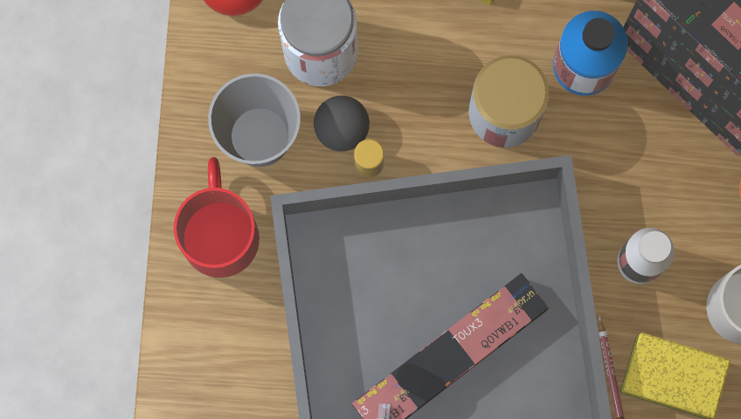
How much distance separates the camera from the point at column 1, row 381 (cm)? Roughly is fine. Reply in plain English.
Looks like 293 cm.
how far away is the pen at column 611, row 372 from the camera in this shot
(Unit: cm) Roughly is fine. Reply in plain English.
Roughly 214 cm.
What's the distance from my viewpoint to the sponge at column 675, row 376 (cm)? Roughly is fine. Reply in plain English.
Maybe 211 cm.
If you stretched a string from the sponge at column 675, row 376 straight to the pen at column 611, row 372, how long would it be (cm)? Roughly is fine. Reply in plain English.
Roughly 7 cm in a straight line.
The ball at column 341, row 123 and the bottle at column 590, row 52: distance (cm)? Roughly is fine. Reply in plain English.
approx 26 cm
